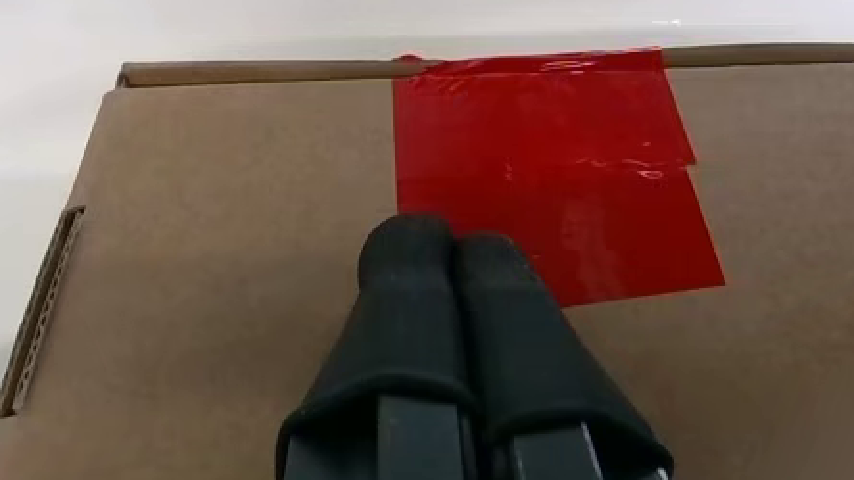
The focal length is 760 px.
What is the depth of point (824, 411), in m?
0.09
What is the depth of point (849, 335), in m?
0.10
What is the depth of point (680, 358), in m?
0.10
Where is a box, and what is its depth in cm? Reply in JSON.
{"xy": [824, 390], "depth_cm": 9.2}
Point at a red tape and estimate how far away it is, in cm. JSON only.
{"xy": [559, 152], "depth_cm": 12.1}
